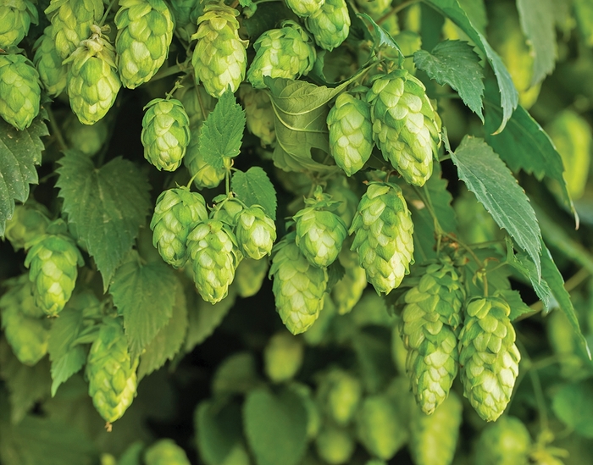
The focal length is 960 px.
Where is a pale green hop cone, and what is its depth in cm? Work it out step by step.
Pixel: (488, 357)
Edges: (487, 297), (490, 420)
Apparent size = sqrt((490 - 487)**2 + (420 - 297)**2) = 123 px
Actual size ~ 3.8 cm
Depth = focal length * actual size / apparent size = 960 * 3.8 / 123 = 29.7 cm
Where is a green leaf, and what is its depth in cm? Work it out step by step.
Pixel: (500, 193)
Edges: (462, 141), (540, 274)
Apparent size = sqrt((540 - 462)**2 + (274 - 141)**2) = 154 px
Actual size ~ 4.8 cm
Depth = focal length * actual size / apparent size = 960 * 4.8 / 154 = 29.9 cm
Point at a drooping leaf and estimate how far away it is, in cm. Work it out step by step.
Pixel: (103, 207)
Edges: (86, 156), (108, 285)
Apparent size = sqrt((108 - 86)**2 + (285 - 156)**2) = 131 px
Actual size ~ 4.4 cm
Depth = focal length * actual size / apparent size = 960 * 4.4 / 131 = 32.2 cm
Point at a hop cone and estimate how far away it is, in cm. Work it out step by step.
Pixel: (432, 334)
Edges: (427, 413), (437, 262)
Apparent size = sqrt((437 - 427)**2 + (413 - 262)**2) = 151 px
Actual size ~ 4.8 cm
Depth = focal length * actual size / apparent size = 960 * 4.8 / 151 = 30.5 cm
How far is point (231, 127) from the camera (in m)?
0.293
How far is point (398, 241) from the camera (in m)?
0.287
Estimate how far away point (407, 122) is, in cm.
27.4
